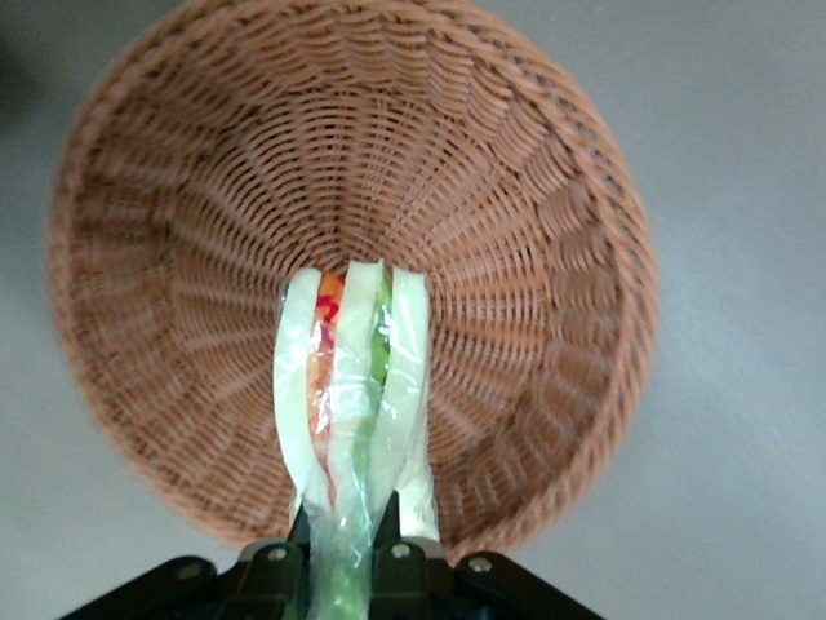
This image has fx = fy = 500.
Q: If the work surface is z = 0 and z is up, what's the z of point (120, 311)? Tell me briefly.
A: Point (120, 311) is 1.3 in above the work surface.
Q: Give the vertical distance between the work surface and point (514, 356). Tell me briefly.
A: Point (514, 356) is 0.6 in above the work surface.
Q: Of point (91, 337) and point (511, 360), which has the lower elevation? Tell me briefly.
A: Of point (91, 337) and point (511, 360), point (511, 360) is lower.
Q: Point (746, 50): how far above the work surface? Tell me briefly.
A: Measured up from the work surface, point (746, 50) is at 0.0 in.
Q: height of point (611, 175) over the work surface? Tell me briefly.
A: Point (611, 175) is 2.2 in above the work surface.
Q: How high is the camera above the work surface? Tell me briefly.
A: The camera is 10.6 in above the work surface.
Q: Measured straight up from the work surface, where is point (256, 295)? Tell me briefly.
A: Relative to the work surface, the height of point (256, 295) is 0.6 in.
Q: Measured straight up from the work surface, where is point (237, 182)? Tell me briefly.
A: Point (237, 182) is 0.6 in above the work surface.
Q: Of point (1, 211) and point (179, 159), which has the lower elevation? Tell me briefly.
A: The one that's lower is point (1, 211).
